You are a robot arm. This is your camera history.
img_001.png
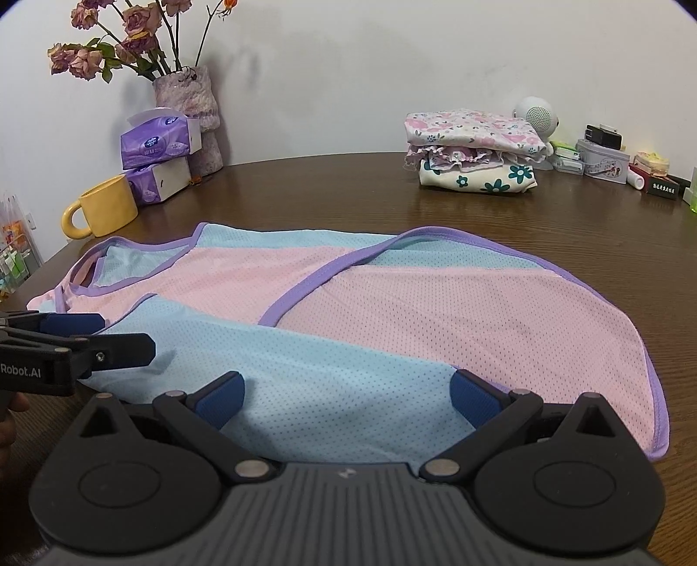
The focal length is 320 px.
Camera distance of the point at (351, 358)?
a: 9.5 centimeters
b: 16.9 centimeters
b
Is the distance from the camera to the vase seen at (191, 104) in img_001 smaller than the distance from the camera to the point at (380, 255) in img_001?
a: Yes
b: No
b
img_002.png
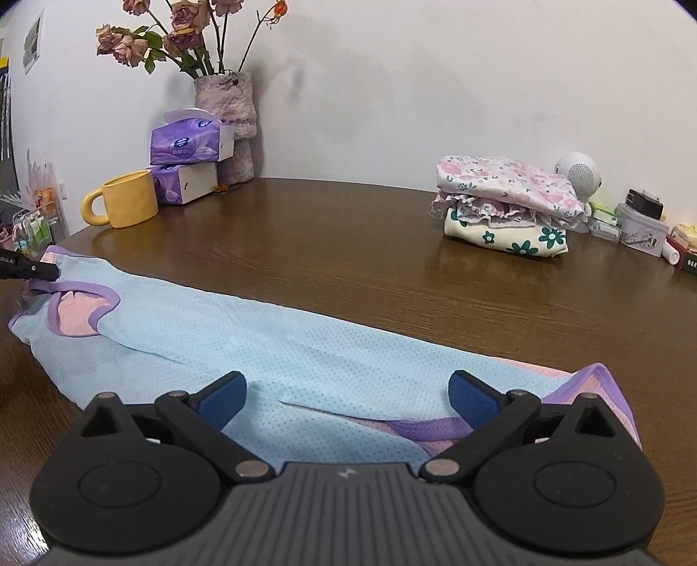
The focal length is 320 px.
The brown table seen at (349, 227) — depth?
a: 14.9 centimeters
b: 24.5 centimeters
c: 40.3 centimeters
c
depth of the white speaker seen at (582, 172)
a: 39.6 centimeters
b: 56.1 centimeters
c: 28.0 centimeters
a
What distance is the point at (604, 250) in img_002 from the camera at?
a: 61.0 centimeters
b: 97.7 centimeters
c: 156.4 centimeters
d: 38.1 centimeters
d
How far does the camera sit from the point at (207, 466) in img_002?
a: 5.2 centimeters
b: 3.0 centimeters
a
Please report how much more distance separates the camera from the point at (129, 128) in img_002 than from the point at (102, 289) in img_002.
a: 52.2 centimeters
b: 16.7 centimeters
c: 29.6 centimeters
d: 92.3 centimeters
a
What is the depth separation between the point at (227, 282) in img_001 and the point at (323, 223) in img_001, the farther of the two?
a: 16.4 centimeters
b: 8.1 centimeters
b
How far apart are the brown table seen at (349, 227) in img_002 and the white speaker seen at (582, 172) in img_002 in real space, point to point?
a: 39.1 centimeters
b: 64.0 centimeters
a
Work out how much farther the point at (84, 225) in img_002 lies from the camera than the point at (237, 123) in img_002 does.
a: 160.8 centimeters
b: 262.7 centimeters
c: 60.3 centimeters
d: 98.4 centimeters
c
